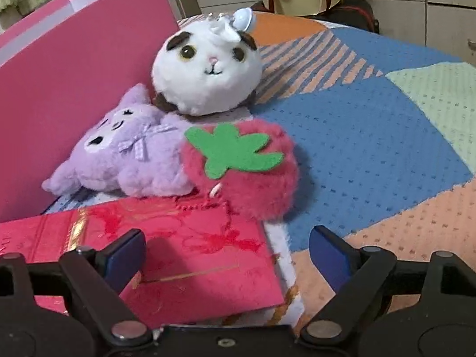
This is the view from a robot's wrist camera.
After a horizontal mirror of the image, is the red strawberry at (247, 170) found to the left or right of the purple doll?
left
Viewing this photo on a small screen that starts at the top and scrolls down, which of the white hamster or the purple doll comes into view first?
the white hamster
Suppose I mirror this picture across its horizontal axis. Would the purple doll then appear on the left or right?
left
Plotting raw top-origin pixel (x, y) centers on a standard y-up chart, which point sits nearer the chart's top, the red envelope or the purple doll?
the red envelope
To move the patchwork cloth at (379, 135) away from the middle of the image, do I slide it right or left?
right
